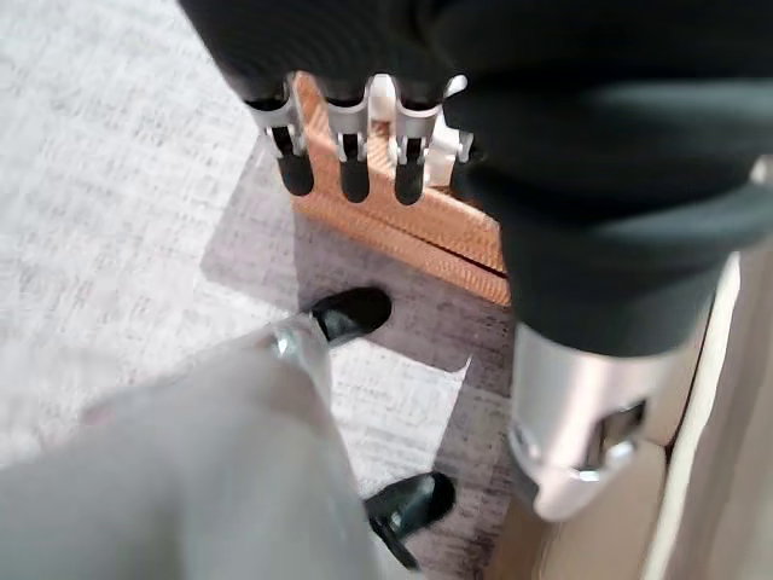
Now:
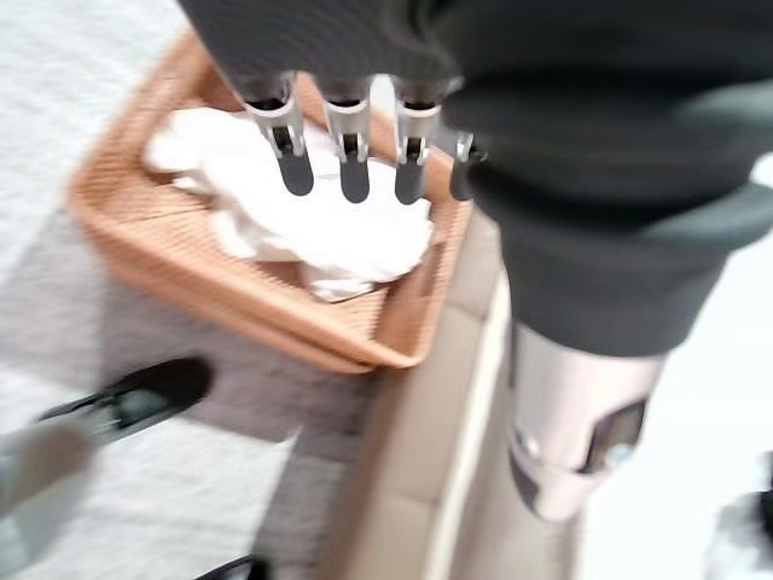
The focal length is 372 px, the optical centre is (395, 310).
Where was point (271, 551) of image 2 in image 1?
[451, 471]
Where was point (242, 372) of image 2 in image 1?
[414, 301]
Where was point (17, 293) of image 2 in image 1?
[231, 228]
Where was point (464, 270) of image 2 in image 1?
hidden
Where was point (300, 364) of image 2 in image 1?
[467, 294]
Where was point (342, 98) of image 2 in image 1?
on the gripper
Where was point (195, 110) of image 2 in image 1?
hidden
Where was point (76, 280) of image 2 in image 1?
[274, 216]
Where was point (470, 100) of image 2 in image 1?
on the gripper
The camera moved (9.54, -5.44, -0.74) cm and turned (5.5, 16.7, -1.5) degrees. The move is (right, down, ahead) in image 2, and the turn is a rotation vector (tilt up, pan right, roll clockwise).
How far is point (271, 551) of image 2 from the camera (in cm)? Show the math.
In image 1: (451, 471)
Lens distortion: small
With the camera's turn undone = (451, 471) rotated by (-5.5, -16.7, 1.5) degrees = (337, 516)
Parallax in x = 337 - 271 = 66 px
Pixels from centre = 337 - 395 = -58 px
Depth = (focal length * move right - pixels from centre * move ahead) / parallax = (372 * 9.54 - (-58) * (-0.74)) / 66 = (3548.88 - 42.92) / 66 = 3505.96 / 66 = 53.1 cm
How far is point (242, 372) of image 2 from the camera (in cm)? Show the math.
In image 1: (414, 301)
Lens distortion: small
With the camera's turn undone = (414, 301) rotated by (-5.5, -16.7, 1.5) degrees = (303, 336)
Parallax in x = 303 - 242 = 61 px
Pixels from centre = 303 - 395 = -92 px
Depth = (focal length * move right - pixels from centre * move ahead) / parallax = (372 * 9.54 - (-92) * (-0.74)) / 61 = (3548.88 - 68.08) / 61 = 3480.8 / 61 = 57.1 cm
